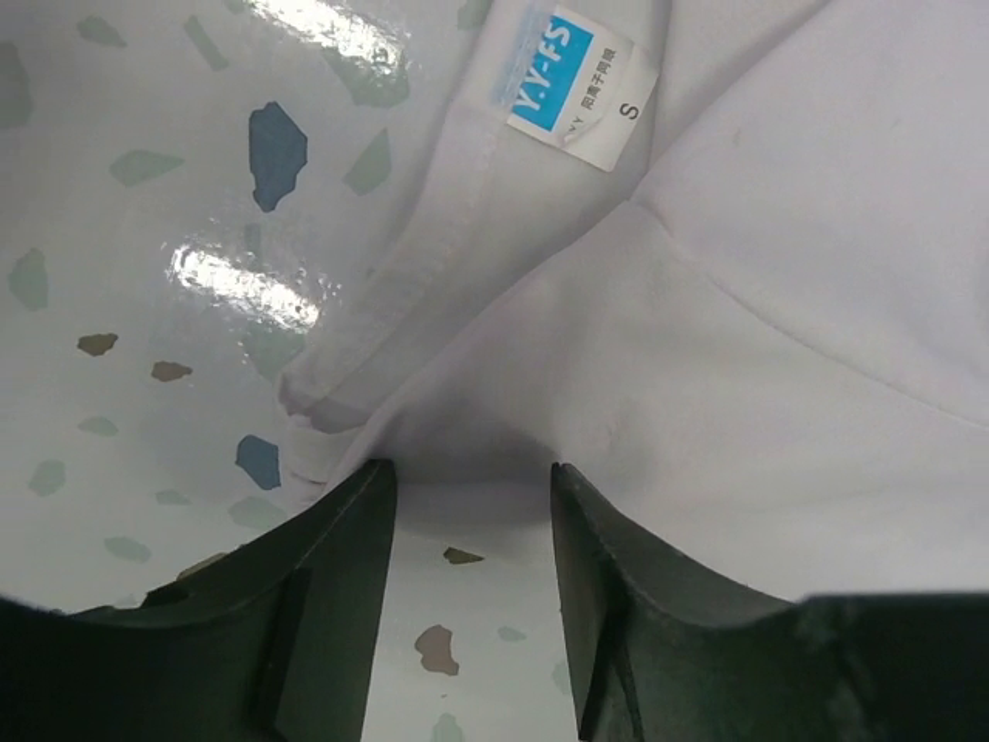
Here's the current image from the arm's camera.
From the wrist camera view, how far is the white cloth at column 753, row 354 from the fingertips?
around 7.6 centimetres

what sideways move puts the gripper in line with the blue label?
right 2.1 centimetres

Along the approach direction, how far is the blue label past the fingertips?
around 5.6 centimetres

